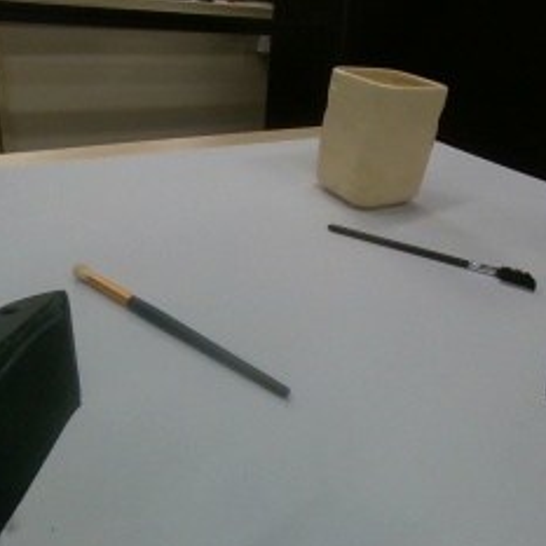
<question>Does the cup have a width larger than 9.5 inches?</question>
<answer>no</answer>
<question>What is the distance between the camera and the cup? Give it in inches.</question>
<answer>around 16.2 inches</answer>
